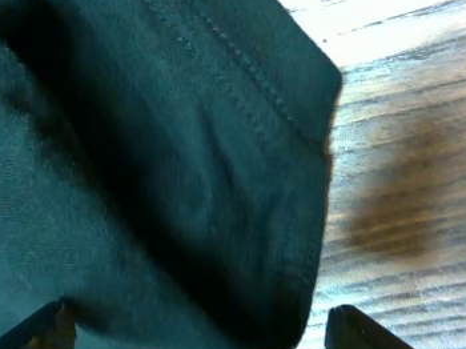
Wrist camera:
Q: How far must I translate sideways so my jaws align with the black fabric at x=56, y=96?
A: 40 mm to the left to line up with the black fabric at x=56, y=96.
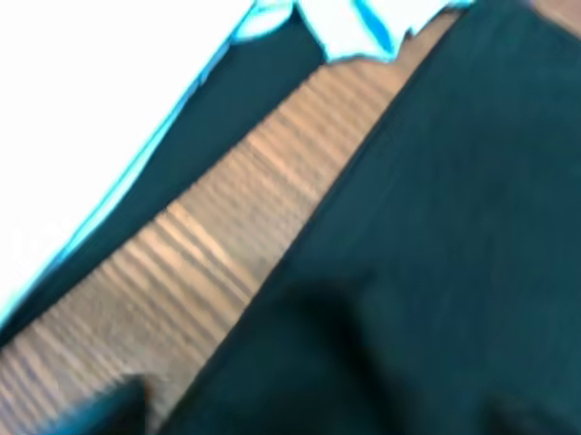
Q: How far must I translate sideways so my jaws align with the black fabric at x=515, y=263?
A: 84 mm to the right to line up with the black fabric at x=515, y=263.
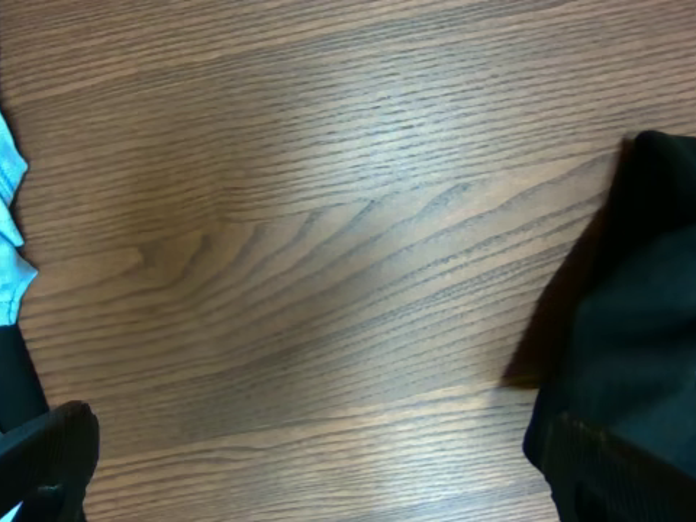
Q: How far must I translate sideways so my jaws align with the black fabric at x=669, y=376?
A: 176 mm to the right to line up with the black fabric at x=669, y=376.
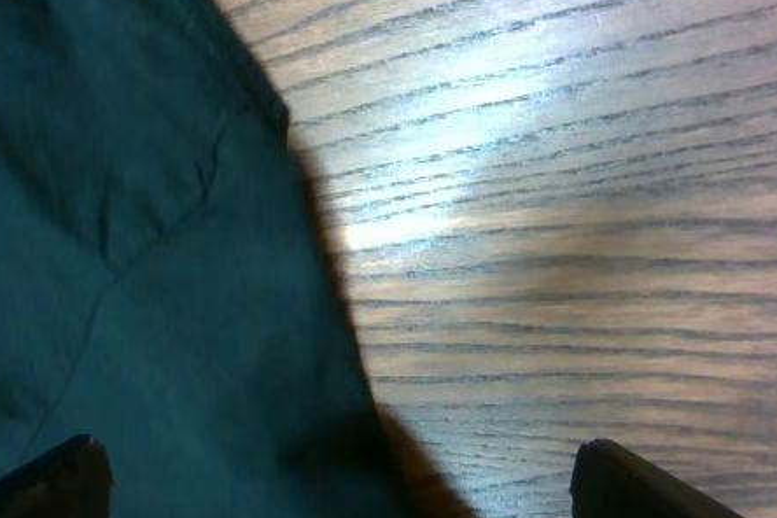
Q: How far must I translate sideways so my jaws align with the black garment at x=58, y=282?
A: 90 mm to the left to line up with the black garment at x=58, y=282.
